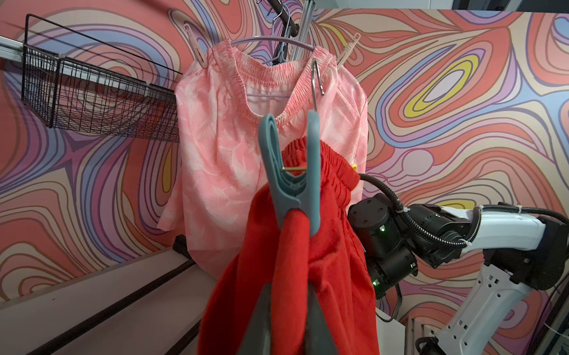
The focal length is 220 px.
| the surface at 152,32 camera depth | 20.5 inches |
| the surface at 206,185 depth (from camera) | 16.8 inches |
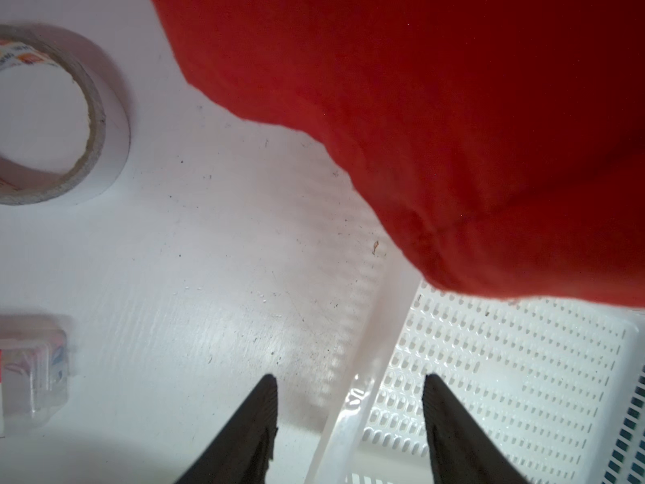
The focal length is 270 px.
| the bare tabletop near 211,251 camera depth | 8.1 inches |
| the white basket near 505,361 depth (from camera) | 9.3 inches |
